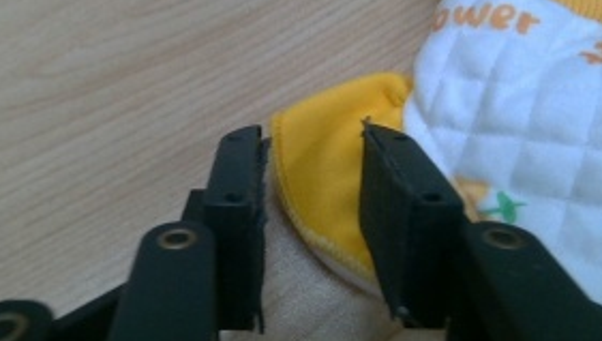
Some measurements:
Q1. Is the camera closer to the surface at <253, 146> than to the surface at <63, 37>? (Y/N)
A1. Y.

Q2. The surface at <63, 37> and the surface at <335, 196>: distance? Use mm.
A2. 99 millimeters

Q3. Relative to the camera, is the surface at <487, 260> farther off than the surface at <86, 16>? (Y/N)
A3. N.

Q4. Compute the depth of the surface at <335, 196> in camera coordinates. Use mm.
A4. Approximately 98 millimeters.

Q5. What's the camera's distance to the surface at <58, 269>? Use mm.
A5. Its depth is about 111 millimeters.

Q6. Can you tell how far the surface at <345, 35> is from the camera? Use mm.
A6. The camera is 136 millimeters from the surface at <345, 35>.

